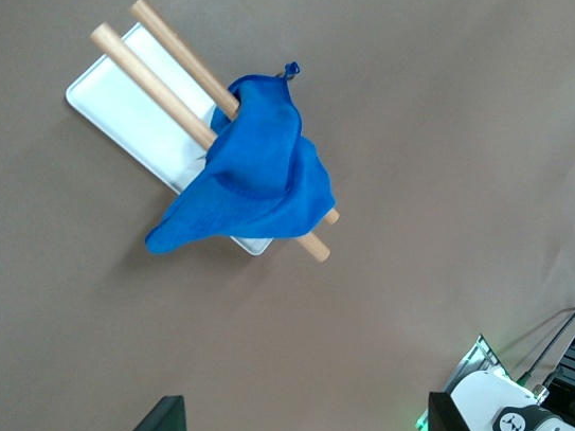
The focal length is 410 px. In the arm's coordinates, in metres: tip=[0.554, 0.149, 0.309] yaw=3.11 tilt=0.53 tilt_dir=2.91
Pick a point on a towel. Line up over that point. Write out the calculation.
Towel: at (262, 185)
Spot straight below the gripper: (175, 258)
Offset right in the image ≈ 0.049 m
Offset up in the image ≈ 0.080 m
Image right, in the arm's axes = (cos(yaw), sin(yaw)) = (cos(3.11), sin(3.11)) = (-1.000, 0.032)
Image up, in the arm's axes = (-sin(yaw), cos(yaw)) = (-0.032, -1.000)
Move = offset right × image right + offset up × image up = 0.049 × (-1.000, 0.032) + 0.080 × (-0.032, -1.000) = (-0.052, -0.078) m
Goal = tip + move = (0.554, 0.149) + (-0.052, -0.078) = (0.502, 0.071) m
Distance to move = √((-0.052)² + (-0.078)²) = 0.094 m
Already lined up (within 0.02 m)? 0.094 ≥ 0.02, so no
